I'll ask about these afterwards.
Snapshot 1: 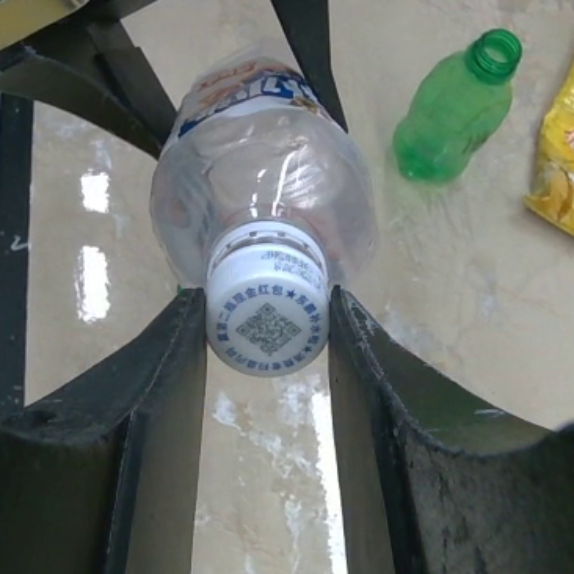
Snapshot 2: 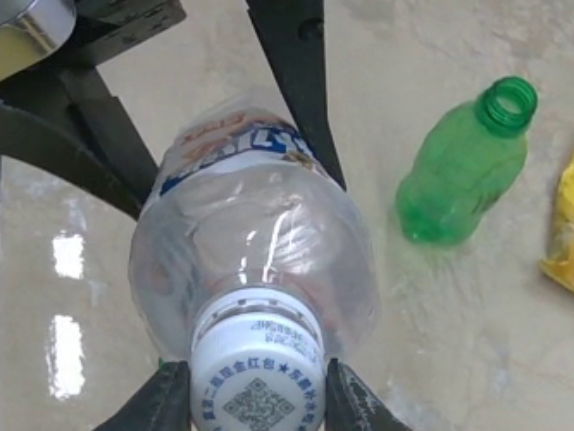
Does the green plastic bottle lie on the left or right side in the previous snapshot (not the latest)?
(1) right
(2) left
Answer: 1
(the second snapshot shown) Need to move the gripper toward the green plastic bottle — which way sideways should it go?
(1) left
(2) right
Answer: 2
